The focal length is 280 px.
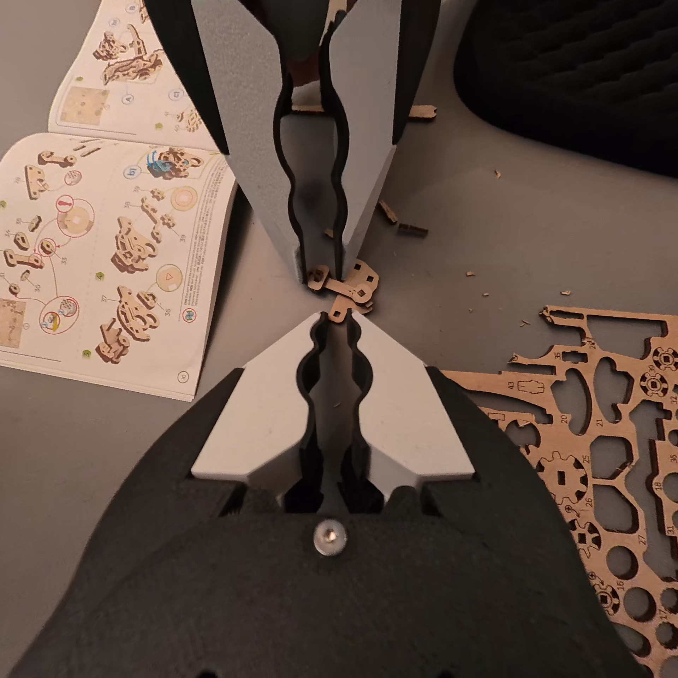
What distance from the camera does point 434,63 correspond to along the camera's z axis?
0.603ft

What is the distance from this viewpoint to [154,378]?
0.153 m

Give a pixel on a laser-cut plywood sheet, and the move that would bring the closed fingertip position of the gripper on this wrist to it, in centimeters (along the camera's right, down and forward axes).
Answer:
[587,458], offset (11.7, 7.1, -1.9)

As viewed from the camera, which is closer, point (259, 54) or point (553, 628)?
point (553, 628)

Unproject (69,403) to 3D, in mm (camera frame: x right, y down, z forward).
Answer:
(-146, 35, 154)

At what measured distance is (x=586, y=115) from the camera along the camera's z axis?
153 mm

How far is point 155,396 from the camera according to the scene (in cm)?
15.2

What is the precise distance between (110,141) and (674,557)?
1.215 ft

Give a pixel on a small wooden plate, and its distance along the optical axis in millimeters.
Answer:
(363, 282), 156 millimeters

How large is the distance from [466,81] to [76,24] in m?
0.276

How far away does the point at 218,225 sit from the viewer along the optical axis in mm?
154

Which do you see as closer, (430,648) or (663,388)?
(430,648)

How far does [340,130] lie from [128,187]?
0.411 feet

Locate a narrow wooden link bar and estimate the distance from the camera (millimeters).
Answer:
[339,287], 153 millimeters

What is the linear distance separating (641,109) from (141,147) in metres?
0.278

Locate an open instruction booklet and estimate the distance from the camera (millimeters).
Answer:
[110,256], 157 millimeters

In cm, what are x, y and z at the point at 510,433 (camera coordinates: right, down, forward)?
(8.5, 4.7, 14.1)

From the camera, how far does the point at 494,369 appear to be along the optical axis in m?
0.147

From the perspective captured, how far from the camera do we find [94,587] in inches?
1.88

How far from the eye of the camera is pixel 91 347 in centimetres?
15.6

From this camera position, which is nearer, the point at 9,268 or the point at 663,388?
the point at 663,388
